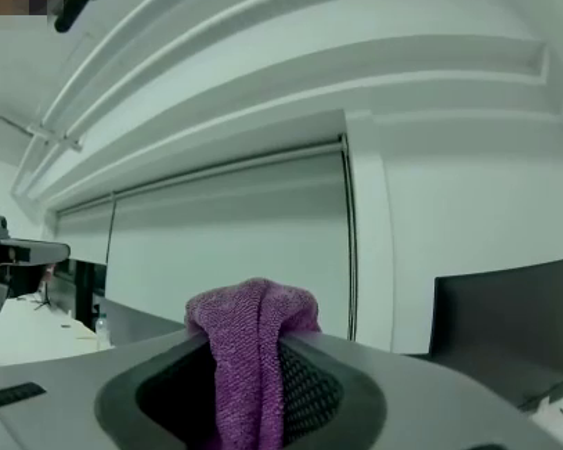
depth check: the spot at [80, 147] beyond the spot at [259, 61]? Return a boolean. True
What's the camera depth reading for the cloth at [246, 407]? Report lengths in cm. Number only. 7.2
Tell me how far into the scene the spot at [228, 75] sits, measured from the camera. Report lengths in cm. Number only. 79.5
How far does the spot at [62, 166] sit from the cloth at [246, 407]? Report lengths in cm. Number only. 271.9
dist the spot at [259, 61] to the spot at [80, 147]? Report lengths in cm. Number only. 140.2
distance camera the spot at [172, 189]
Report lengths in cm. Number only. 120.3
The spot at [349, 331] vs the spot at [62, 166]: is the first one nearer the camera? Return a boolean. True
